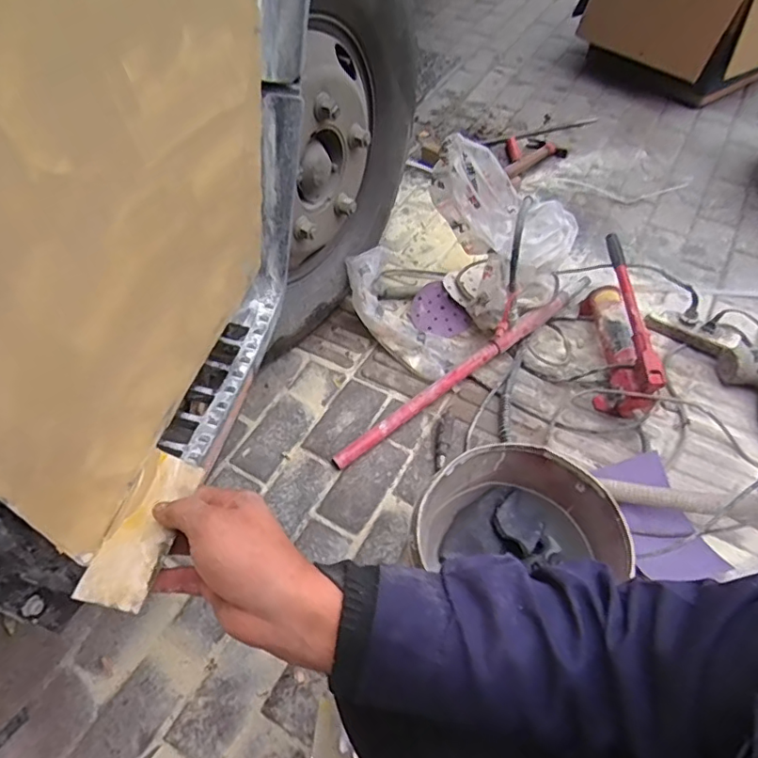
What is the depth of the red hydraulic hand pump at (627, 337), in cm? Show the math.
Opposite edges: (608, 234), (632, 418)
Physical span ≈ 38.0 cm
Span in the image = sqrt((632 - 608)^2 + (418 - 234)^2) = 186 px
Focal length ≈ 540 px
Depth = focal length * physical span / span in the image = 540 * 38.0 / 186 = 110.3 cm
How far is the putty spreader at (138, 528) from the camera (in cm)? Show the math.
Opposite edges: (178, 458), (103, 607)
Physical span ≈ 13.3 cm
Span in the image = sqrt((178 - 103)^2 + (607 - 458)^2) = 167 px
Depth = focal length * physical span / span in the image = 540 * 13.3 / 167 = 43.0 cm
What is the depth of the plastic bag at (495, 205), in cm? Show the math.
Opposite edges: (435, 166), (560, 263)
Physical span ≈ 31.4 cm
Span in the image = sqrt((560 - 435)^2 + (263 - 166)^2) = 158 px
Depth = focal length * physical span / span in the image = 540 * 31.4 / 158 = 107.3 cm
